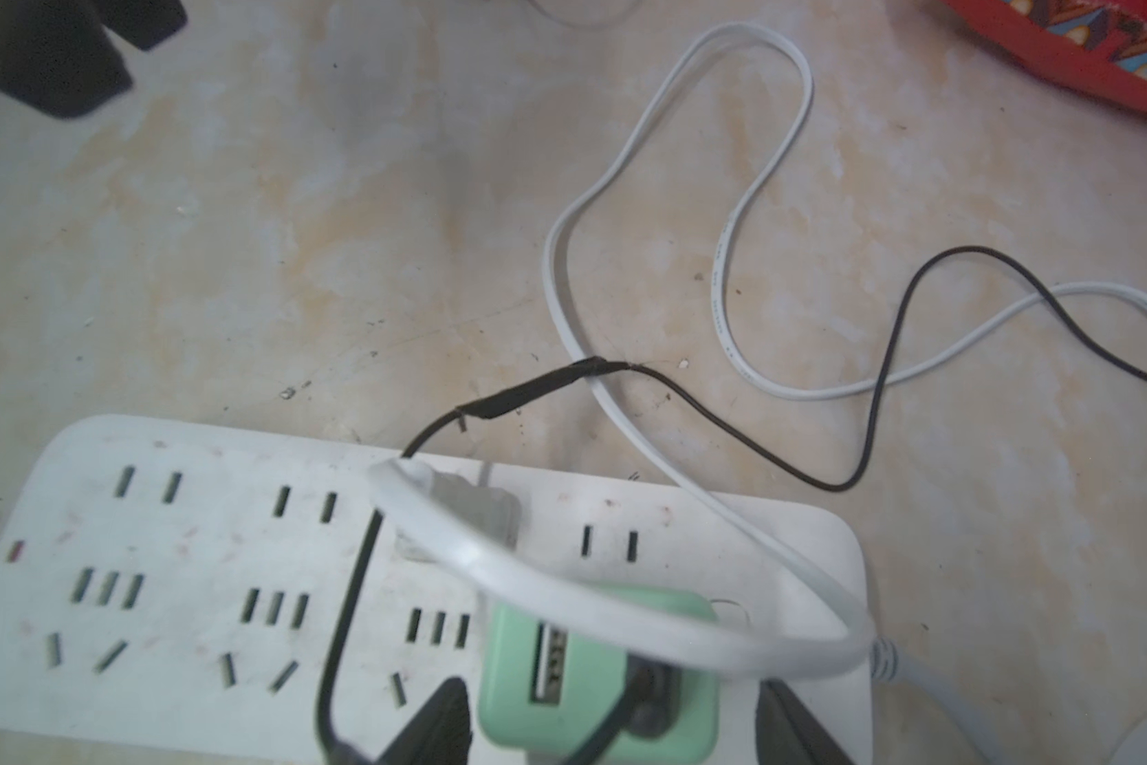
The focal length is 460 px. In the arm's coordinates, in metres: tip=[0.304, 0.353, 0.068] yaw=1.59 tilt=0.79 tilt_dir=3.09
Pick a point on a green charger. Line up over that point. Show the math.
Green charger: pixel (520, 714)
Where the gripper would land: (617, 675)
Gap right in the image ≈ -0.016 m
Gap up in the image ≈ -0.001 m
Image right, in the arm's axes = (cos(yaw), sin(yaw)) = (cos(1.59), sin(1.59)) = (-0.019, 1.000)
Image up, in the arm's axes = (-sin(yaw), cos(yaw)) = (-1.000, -0.019)
Move = gap right × image right + gap up × image up = -0.016 × (-0.019, 1.000) + (-0.001) × (-1.000, -0.019) = (0.001, -0.016) m
New position = tip + move = (0.304, 0.353) + (0.001, -0.016) = (0.305, 0.337) m
Length of the move = √(0.001² + (-0.016)²) = 0.016 m
Lined up before moving (within 0.02 m)? 0.016 < 0.02, so yes
